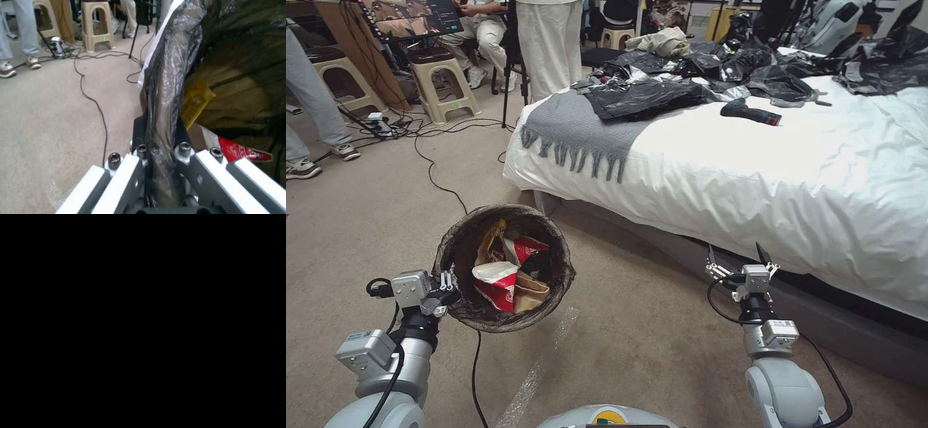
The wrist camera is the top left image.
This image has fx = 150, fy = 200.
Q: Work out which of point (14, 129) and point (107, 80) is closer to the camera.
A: point (14, 129)
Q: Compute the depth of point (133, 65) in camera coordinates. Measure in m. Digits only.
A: 1.5
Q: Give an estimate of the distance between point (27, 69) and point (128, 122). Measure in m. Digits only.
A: 1.1
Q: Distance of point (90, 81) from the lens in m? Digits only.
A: 1.2
